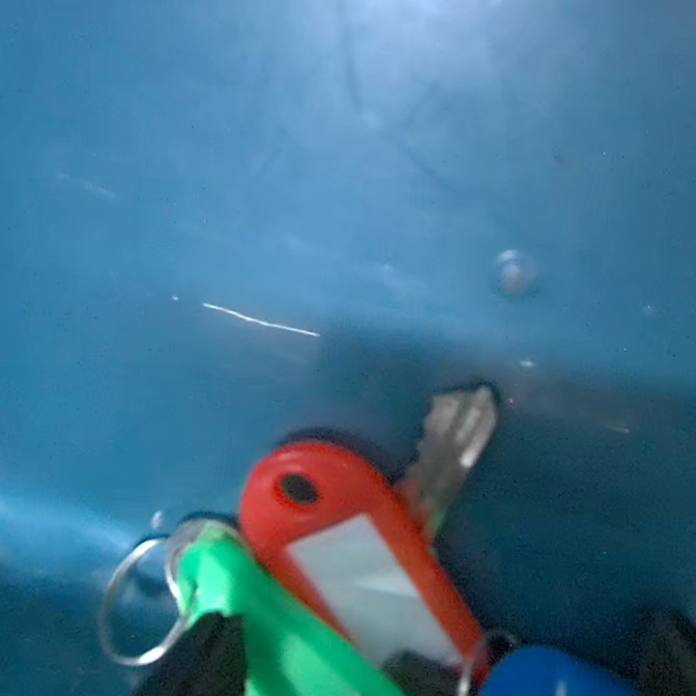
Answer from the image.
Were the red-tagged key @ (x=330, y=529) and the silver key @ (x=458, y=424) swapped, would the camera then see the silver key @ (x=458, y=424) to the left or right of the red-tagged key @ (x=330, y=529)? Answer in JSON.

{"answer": "left"}

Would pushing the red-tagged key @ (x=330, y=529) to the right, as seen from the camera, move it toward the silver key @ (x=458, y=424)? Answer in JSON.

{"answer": "yes"}

